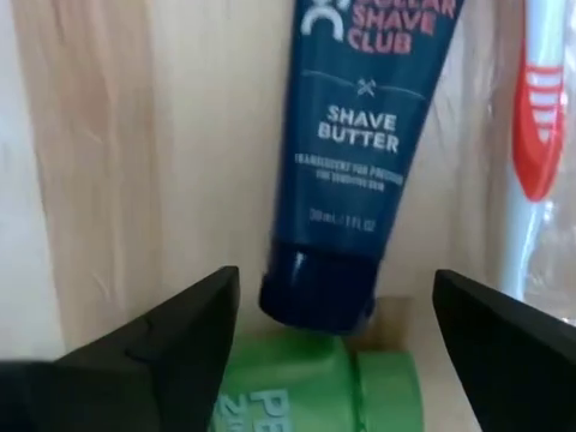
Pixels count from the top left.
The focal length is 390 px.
Q1. Left/right offset of the red-and-white toothbrush at 538,120 with respect to the end effector? Answer in cm. Tell me briefly.
A1. About 4.7 cm to the right.

Q2. Check whether the green bottle at 300,384 sits less than 5 cm away from the jaw tips. Return a boolean.
A2. True

Q3. Can you tell me the distance from the gripper's fingers to the dark navy tube at 354,132? Answer in cm. Tell me briefly.
A3. Approximately 4.2 cm.

Q4. image from the wrist: is it up or down to get on the red-and-white toothbrush at 538,120
Tell me briefly.
A4. Direction: up.

